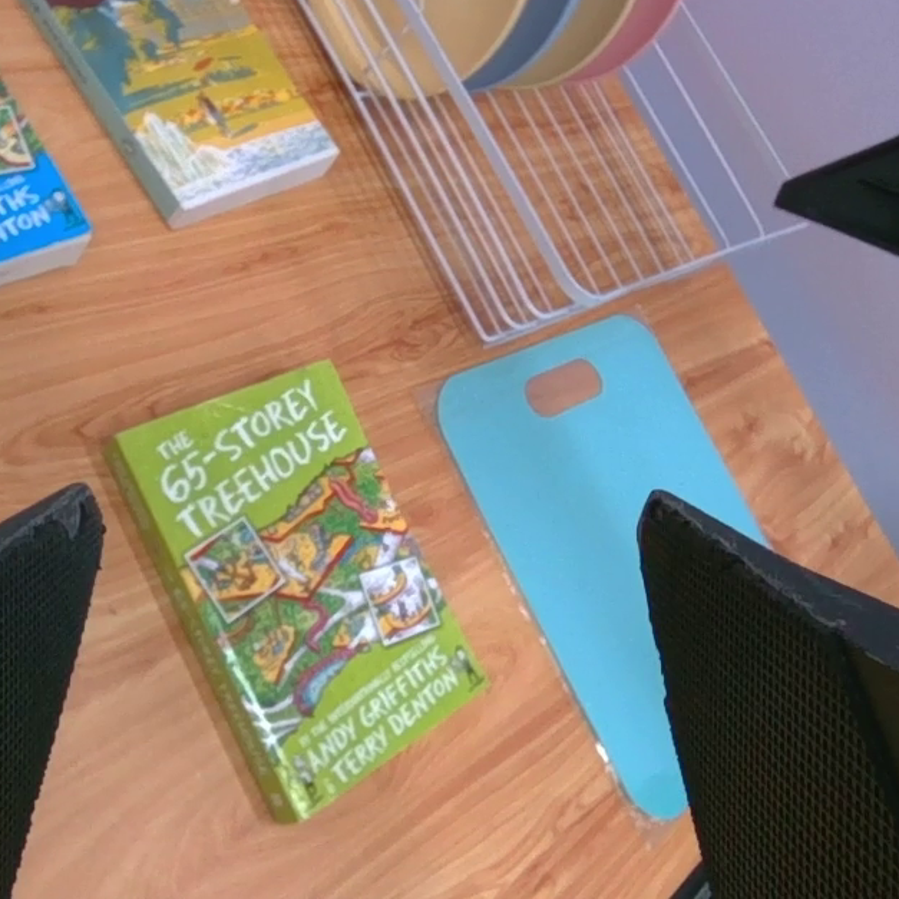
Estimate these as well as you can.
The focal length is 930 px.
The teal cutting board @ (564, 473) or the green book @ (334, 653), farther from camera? teal cutting board
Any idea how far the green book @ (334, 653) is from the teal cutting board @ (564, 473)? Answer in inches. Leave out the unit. 9.3
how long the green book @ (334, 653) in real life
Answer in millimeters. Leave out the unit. 194
